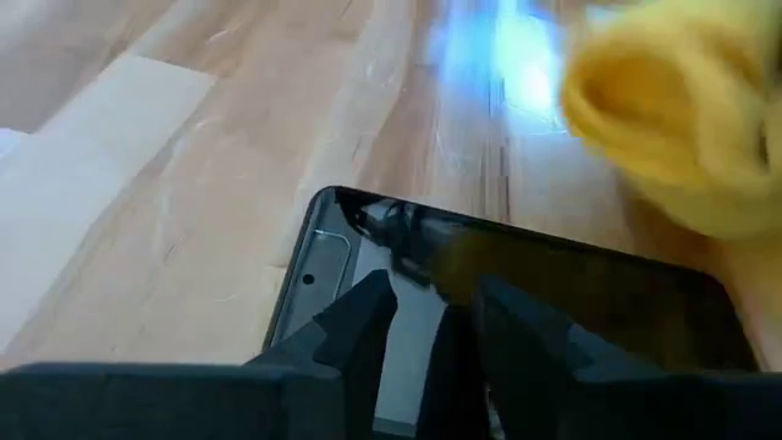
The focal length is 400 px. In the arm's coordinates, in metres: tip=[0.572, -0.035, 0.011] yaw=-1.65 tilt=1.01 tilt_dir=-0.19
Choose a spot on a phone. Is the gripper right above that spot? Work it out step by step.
Phone: pixel (653, 304)
Where the gripper would land: (430, 295)
Error right in the image ~ 0.073 m
Error up in the image ~ 0.004 m
Image right, in the arm's axes = (cos(yaw), sin(yaw)) = (cos(-1.65), sin(-1.65)) = (-0.079, -0.997)
Image up, in the arm's axes = (-sin(yaw), cos(yaw)) = (0.997, -0.079)
Move = error right * image right + error up * image up = 0.073 * (-0.079, -0.997) + 0.004 * (0.997, -0.079) = (-0.002, -0.073) m
Goal = tip + move = (0.572, -0.035) + (-0.002, -0.073) = (0.570, -0.108) m
Length of the move = sqrt((-0.002)**2 + (-0.073)**2) = 0.073 m
Lined up (within 0.02 m)? 0.073 >= 0.02, so no
